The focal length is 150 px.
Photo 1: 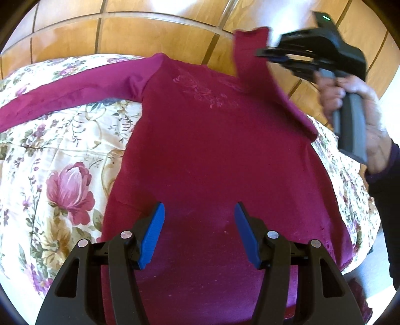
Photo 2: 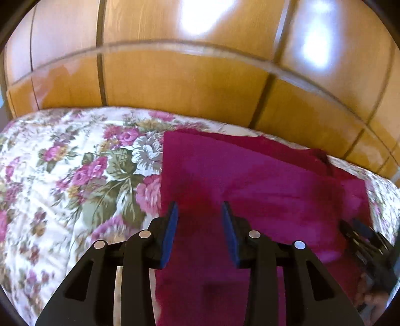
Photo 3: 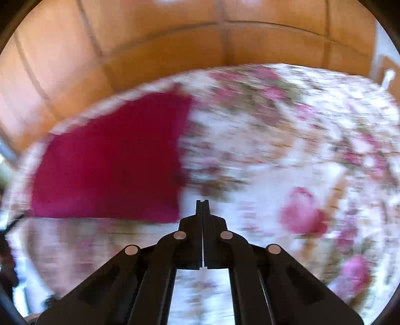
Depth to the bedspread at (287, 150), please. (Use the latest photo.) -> 7.2 inches
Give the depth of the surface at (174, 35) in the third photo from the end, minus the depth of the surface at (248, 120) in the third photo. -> 4.4 inches
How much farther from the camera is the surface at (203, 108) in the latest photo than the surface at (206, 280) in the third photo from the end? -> 6.1 inches
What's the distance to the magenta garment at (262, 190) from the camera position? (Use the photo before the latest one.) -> 6.5 inches
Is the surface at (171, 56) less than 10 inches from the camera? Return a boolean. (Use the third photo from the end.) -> false
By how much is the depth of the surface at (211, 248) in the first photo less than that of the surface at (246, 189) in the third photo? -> 1.7 inches
